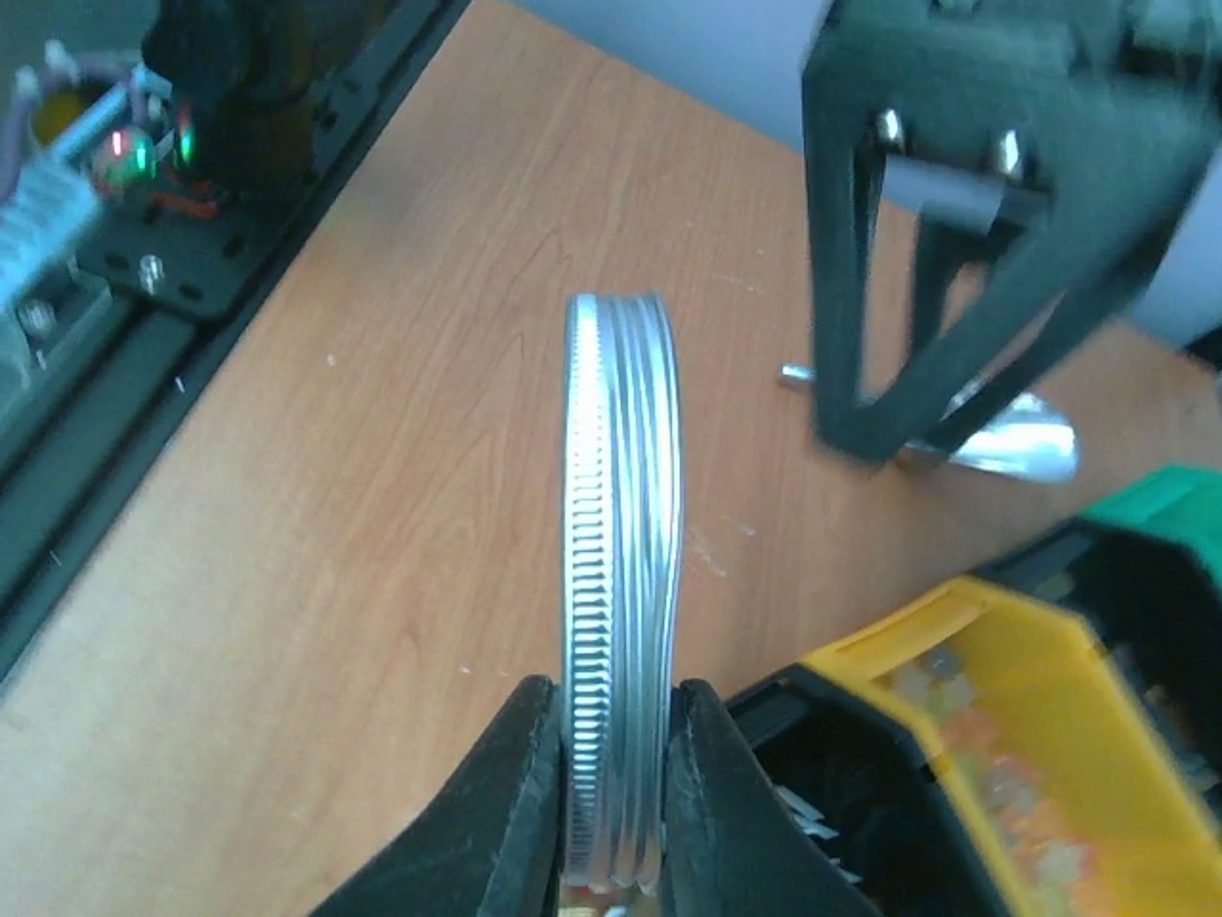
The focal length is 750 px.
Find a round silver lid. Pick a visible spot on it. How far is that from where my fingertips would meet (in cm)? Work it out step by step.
Where the fingertips would meet: pixel (620, 722), depth ~ 9.5 cm
Round silver lid: pixel (621, 415), depth ~ 8.2 cm
Forward = object depth - fingertip depth = 8.2 - 9.5 = -1.3 cm
Right of the fingertips ~ 0.0 cm
Down from the fingertips ~ -3.8 cm
Distance = sqrt(forward**2 + right**2 + down**2) = sqrt((-1.3)**2 + 0.0**2 + (-3.8)**2) = 4.0 cm
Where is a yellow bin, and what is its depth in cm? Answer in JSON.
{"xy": [1062, 707], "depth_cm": 35.8}
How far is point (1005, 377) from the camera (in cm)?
22.1
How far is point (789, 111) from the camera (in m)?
0.612
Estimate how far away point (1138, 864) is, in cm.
34.4
